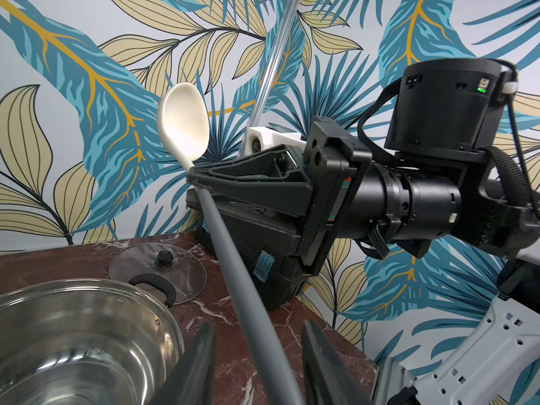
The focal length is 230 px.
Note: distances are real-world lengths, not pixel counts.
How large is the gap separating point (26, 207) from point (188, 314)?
427 millimetres

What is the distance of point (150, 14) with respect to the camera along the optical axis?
0.528 m

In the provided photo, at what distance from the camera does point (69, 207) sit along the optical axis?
0.544 metres

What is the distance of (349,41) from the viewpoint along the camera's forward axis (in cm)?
72.1

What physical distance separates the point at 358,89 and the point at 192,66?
505 mm

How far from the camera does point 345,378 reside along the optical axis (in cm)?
6.6

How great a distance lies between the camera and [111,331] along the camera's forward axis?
0.355 m

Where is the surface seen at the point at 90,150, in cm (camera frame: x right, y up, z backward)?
(-44.4, 12.0, -53.5)

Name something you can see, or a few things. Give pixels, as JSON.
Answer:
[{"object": "spoon", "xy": [230, 255]}]

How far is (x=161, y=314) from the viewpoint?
1.162 ft

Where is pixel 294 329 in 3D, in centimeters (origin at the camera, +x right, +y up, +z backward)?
(6.3, -31.9, -61.7)

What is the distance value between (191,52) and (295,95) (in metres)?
0.371

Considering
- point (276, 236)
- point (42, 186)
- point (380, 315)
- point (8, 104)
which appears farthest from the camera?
point (380, 315)

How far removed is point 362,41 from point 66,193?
90.6 centimetres

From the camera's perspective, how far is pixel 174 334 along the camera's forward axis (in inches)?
13.02

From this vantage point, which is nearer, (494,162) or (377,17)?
(494,162)

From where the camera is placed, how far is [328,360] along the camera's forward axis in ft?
0.237

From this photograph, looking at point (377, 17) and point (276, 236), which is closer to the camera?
point (276, 236)
